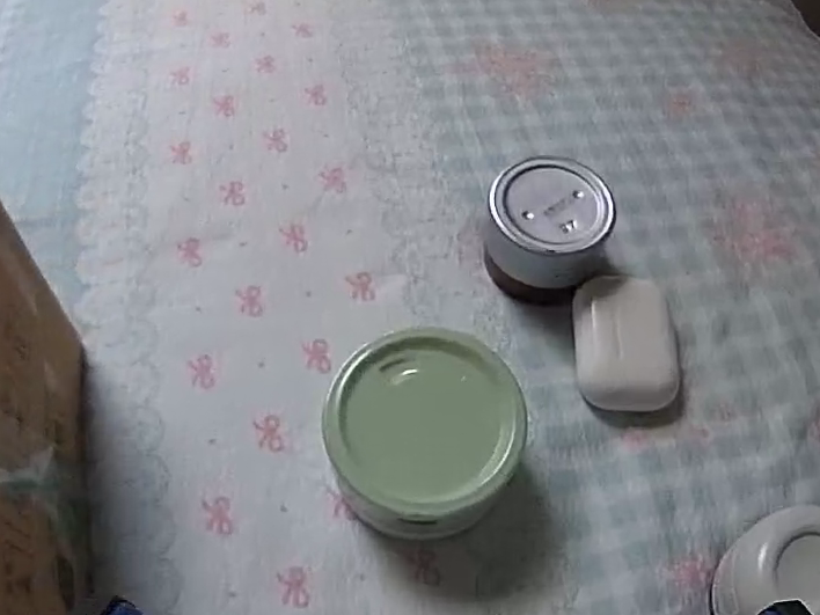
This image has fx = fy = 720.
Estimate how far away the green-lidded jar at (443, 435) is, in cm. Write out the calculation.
Physical size ≈ 6.8 cm
Edge pixels: (322, 435), (526, 435)
Size in the image = 526 - 322 = 204 px
Depth = focal length * physical size / size in the image = 720 * 6.8 / 204 = 24.0 cm
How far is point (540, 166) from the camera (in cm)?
28.9
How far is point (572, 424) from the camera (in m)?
0.283
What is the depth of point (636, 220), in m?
0.326
